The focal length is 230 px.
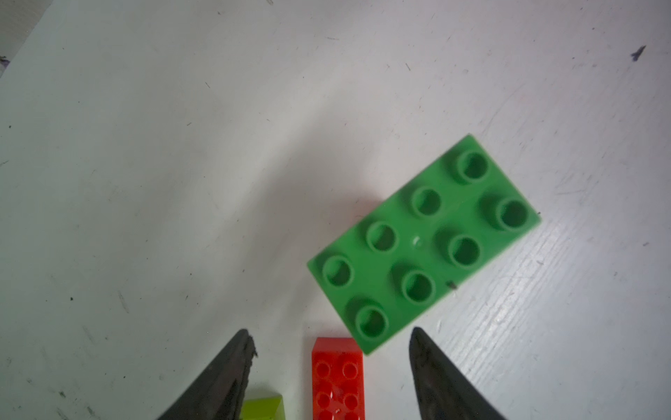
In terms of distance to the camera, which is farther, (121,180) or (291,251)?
(121,180)

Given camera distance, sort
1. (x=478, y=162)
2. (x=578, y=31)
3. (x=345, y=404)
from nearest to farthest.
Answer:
1. (x=478, y=162)
2. (x=345, y=404)
3. (x=578, y=31)

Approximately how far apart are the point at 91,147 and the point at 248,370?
22.7 cm

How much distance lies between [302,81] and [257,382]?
0.209m

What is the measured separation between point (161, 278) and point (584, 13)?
355mm

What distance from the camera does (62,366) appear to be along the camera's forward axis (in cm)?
18.4

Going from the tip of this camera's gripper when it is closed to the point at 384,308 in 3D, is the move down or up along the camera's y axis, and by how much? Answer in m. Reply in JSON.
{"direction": "up", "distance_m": 0.022}

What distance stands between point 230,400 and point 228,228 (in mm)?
117

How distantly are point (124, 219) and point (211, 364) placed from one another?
17.6 centimetres

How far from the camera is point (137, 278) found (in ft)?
0.603

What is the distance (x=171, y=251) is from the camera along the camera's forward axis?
0.182 m

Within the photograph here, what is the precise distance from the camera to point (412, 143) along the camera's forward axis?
16.8cm

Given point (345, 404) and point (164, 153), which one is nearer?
point (345, 404)

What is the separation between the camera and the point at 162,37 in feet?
0.658

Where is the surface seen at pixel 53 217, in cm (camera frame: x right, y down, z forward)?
(-23.4, 0.9, 19.7)

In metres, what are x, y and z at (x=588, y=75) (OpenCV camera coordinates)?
(0.173, -0.083, 0.159)

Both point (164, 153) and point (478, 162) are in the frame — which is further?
point (164, 153)

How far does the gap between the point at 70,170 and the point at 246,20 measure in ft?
0.624

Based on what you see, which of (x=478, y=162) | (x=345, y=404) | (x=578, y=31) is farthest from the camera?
(x=578, y=31)

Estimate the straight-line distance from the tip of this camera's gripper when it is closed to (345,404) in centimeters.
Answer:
7.3

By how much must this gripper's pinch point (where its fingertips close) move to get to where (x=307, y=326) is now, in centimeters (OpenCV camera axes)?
(-1.7, 2.8, 7.1)

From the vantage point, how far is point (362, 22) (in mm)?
181

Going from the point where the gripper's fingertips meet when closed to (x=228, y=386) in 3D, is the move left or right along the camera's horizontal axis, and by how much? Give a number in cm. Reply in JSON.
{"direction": "left", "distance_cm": 3.3}

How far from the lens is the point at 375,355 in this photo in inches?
6.28

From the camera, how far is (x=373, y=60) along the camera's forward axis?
6.97 inches

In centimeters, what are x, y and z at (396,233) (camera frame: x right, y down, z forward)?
(1.9, 0.8, 7.0)

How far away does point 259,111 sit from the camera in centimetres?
18.4
